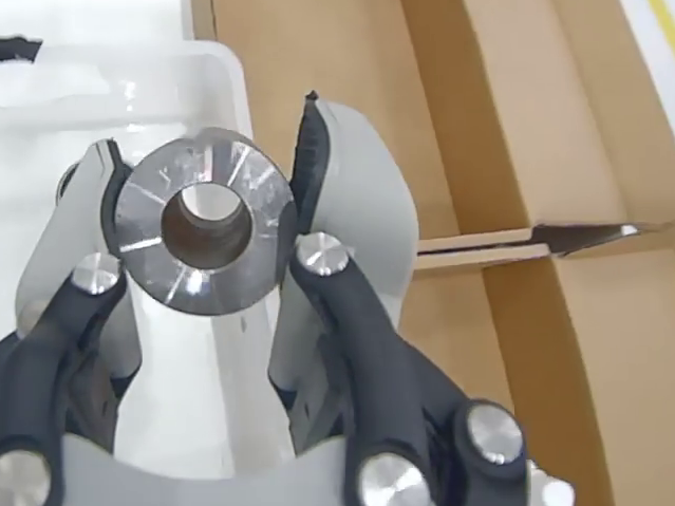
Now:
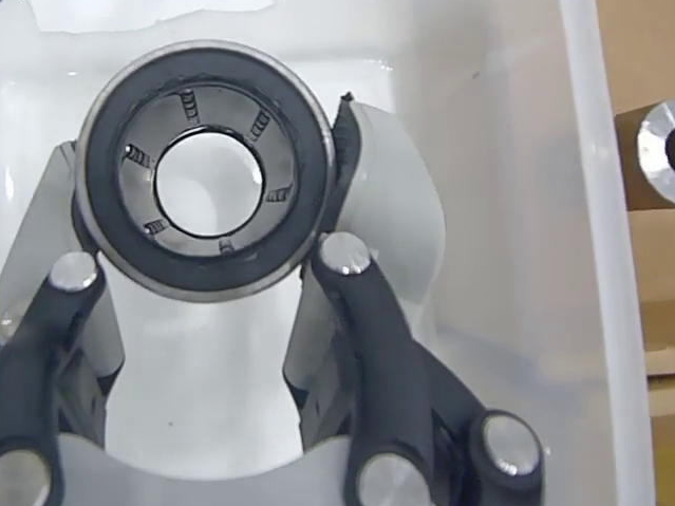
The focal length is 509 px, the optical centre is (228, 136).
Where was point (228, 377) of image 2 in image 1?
hidden
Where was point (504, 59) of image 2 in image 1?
[220, 115]
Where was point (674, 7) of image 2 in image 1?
[348, 92]
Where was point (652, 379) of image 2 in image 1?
hidden
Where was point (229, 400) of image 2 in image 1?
hidden
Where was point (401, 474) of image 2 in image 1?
on the gripper
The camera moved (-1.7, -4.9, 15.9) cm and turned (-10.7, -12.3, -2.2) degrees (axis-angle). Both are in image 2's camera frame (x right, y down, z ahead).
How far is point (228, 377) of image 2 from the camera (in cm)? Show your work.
In image 1: hidden, so can't triangulate
Depth by eye ≈ 19.9 cm
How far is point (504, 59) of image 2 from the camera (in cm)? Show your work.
In image 1: (220, 115)
Lens distortion: small
Corrected for the turn = (220, 115) rotated by (10.7, 12.3, 2.2) degrees = (335, 18)
Parallax in x = 335 - 504 = -169 px
Pixels from centre = 335 - 228 = 107 px
Depth = (focal length * move right - pixels from centre * move ahead) / parallax = (509 * (-1.7) - 107 * 15.9) / (-169) = (-865.3 - 1701.3) / (-169) = -2566.6 / (-169) = 15.2 cm
